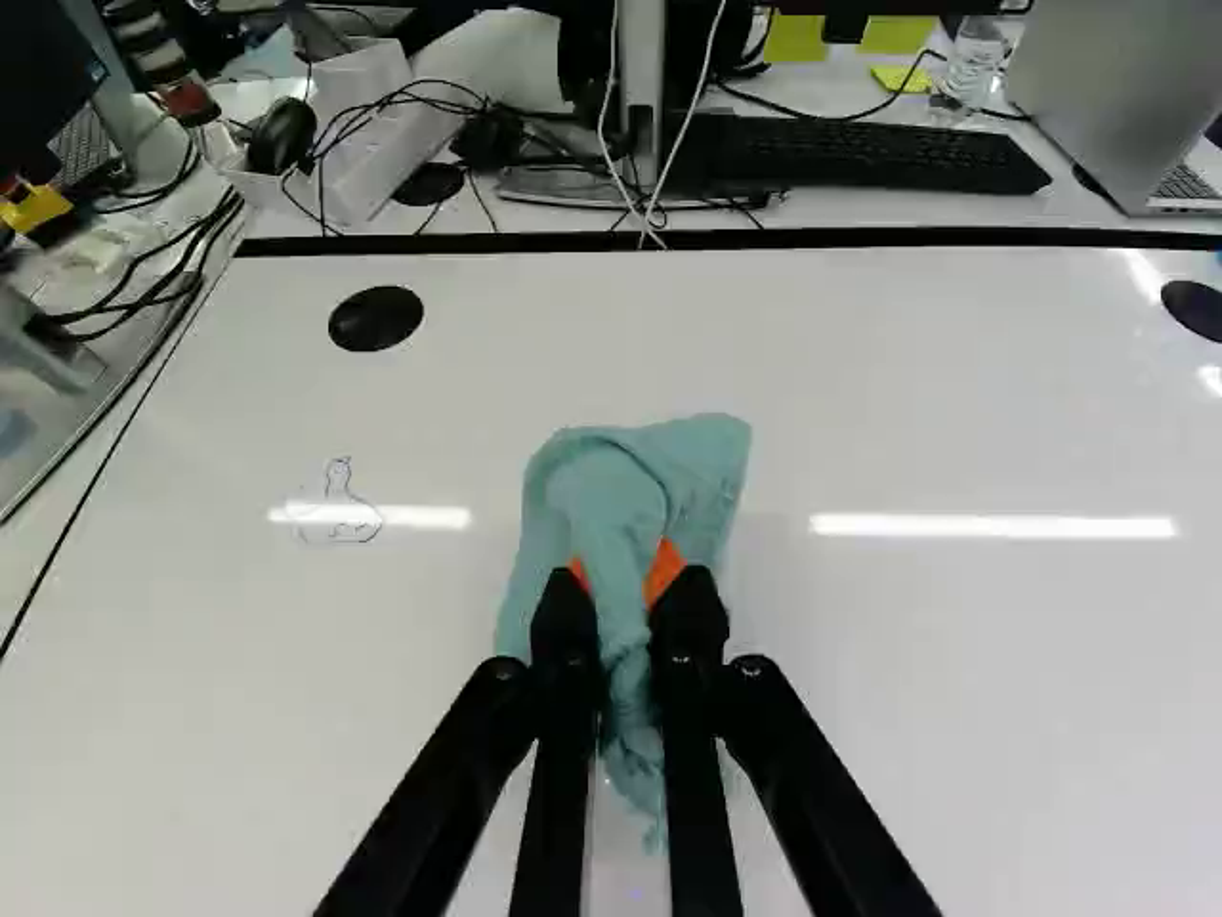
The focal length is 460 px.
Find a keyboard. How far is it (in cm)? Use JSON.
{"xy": [732, 153], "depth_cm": 50.8}
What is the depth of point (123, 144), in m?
0.626
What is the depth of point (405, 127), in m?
0.512
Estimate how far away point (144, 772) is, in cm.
25.8
